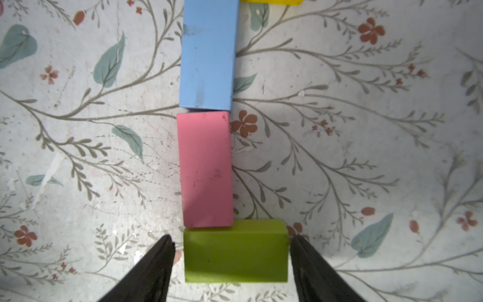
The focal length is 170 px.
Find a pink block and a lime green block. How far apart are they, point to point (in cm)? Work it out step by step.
Pink block: pixel (205, 169), depth ≈ 9.4 cm
Lime green block: pixel (235, 251), depth ≈ 9.7 cm
Offset in the image plane ≈ 4.7 cm
Depth offset = 9.7 − 9.4 = 0.3 cm
Straight-line distance = √(offset in the image plane² + depth offset²) = √(4.7² + 0.3²) = 4.7 cm
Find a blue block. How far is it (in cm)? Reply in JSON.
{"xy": [207, 55], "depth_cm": 9.0}
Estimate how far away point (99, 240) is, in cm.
11.4
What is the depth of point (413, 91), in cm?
10.3
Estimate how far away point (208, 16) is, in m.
0.09
